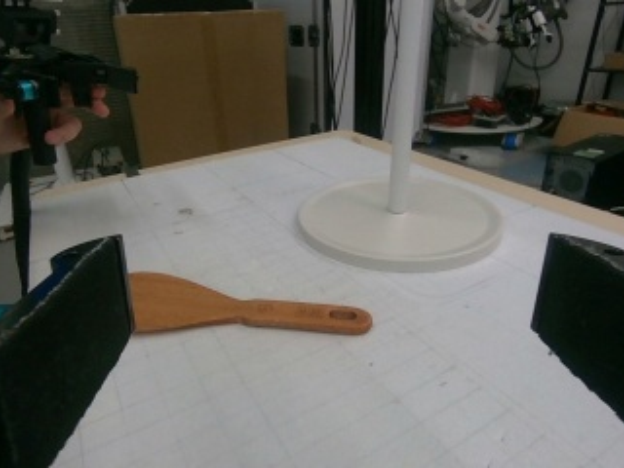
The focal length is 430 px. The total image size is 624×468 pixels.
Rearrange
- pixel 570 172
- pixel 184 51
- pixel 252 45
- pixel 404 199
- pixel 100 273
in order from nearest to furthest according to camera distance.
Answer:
pixel 100 273 → pixel 404 199 → pixel 570 172 → pixel 184 51 → pixel 252 45

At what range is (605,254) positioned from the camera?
0.244 feet

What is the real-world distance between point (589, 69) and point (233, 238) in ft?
12.02

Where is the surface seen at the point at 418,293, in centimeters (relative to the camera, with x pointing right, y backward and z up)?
(8.3, -34.0, -4.7)

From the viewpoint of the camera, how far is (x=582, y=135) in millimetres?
2765

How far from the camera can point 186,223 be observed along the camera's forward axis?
469 mm

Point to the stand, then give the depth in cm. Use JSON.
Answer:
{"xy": [400, 229], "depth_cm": 41.5}

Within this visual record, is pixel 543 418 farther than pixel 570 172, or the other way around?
pixel 570 172

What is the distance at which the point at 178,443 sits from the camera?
0.22 m

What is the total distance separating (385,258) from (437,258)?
0.04 metres

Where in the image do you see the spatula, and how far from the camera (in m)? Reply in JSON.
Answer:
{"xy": [250, 311], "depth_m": 0.310}

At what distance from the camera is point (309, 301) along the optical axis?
13.14 inches

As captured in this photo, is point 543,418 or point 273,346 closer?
point 543,418

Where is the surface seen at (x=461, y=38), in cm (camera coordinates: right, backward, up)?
(111.5, -324.1, 147.3)

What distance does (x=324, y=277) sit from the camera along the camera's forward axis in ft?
1.19

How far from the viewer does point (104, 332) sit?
0.08m

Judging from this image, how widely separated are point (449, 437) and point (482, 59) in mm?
3614

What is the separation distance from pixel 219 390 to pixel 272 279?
12.4cm

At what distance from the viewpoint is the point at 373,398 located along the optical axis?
0.812 ft
